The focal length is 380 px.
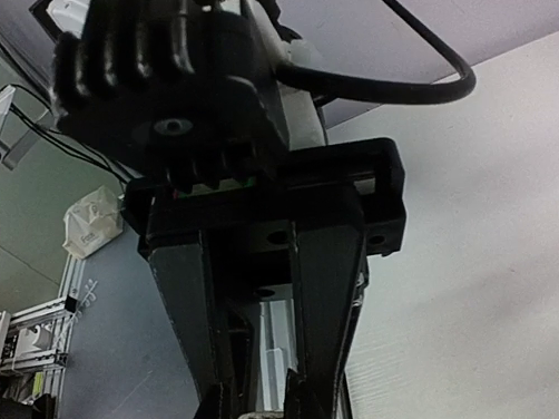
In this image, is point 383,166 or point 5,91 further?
point 5,91

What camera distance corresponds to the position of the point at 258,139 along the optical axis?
0.268 feet

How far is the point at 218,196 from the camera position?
0.12m

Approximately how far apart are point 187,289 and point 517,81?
0.60 metres

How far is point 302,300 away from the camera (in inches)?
4.15

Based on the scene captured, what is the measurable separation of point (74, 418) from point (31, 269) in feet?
4.16

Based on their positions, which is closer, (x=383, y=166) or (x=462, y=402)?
(x=383, y=166)

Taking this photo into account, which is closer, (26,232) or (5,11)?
(5,11)

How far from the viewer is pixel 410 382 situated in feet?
1.16

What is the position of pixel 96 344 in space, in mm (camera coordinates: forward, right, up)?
(591, -318, -239)

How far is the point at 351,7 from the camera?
50.4 cm

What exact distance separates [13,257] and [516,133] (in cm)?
184.2

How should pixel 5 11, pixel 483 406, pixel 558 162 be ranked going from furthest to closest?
pixel 5 11
pixel 558 162
pixel 483 406

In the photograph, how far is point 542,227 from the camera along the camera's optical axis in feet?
1.22

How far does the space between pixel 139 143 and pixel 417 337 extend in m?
0.38

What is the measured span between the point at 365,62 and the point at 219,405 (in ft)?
1.92

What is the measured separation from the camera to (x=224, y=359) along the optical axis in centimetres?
10.7

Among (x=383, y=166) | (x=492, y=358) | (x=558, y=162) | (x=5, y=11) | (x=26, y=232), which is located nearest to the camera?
(x=383, y=166)

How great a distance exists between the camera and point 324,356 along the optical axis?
100mm

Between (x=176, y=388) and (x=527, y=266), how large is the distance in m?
0.46

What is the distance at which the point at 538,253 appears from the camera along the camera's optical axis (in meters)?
0.36

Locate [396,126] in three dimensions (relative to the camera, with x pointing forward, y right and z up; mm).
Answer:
(565, 182, 127)

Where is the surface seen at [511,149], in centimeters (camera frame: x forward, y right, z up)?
(44.4, 31.0, 7.7)
